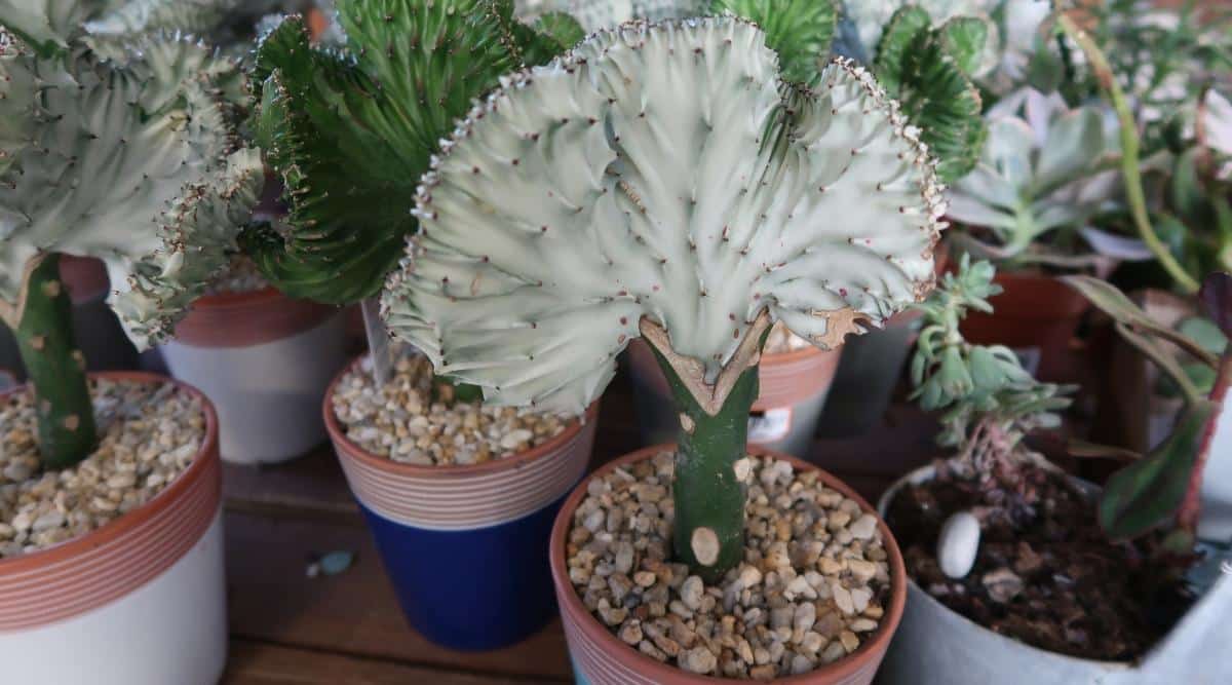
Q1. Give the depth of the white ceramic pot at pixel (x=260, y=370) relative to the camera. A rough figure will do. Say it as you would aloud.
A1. twenty-four inches

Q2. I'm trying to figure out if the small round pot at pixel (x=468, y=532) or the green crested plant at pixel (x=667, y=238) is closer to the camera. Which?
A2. the green crested plant

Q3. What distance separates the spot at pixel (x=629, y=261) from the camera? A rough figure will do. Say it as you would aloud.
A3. thirteen inches

